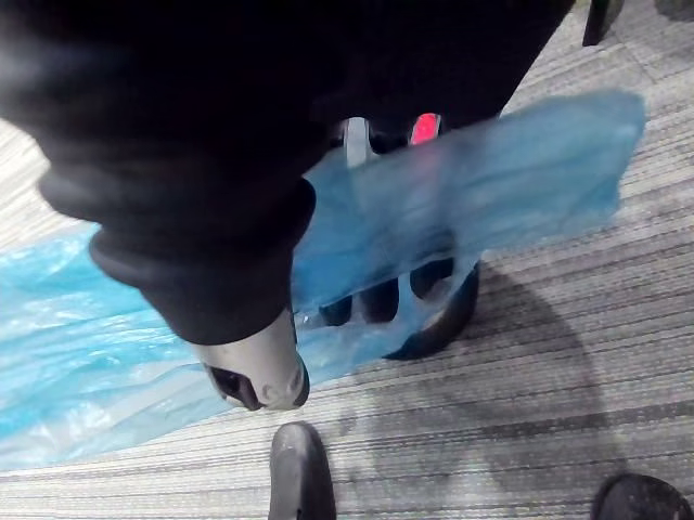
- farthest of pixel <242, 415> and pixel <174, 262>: pixel <242, 415>
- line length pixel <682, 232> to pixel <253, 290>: 0.426 m
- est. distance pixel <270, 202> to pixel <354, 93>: 0.031 m
